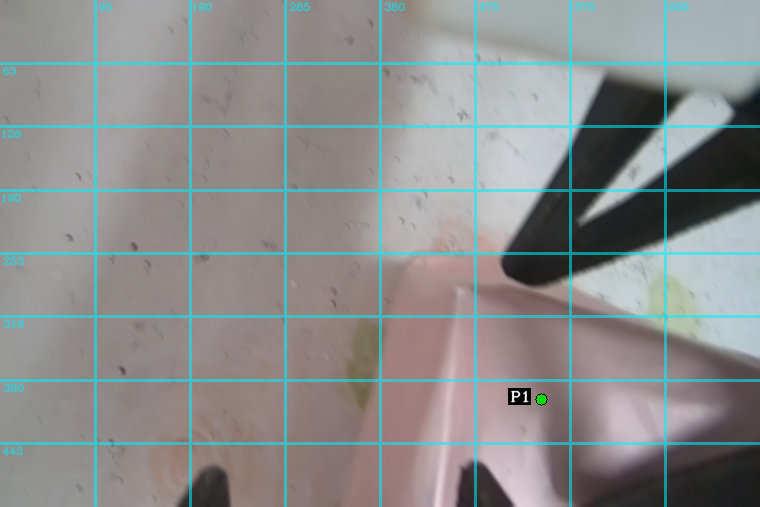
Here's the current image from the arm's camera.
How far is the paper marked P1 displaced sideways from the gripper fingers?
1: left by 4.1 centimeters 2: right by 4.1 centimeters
2
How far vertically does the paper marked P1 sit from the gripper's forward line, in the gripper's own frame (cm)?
up by 0.8 centimeters
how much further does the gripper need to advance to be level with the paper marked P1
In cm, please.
1.5 centimeters
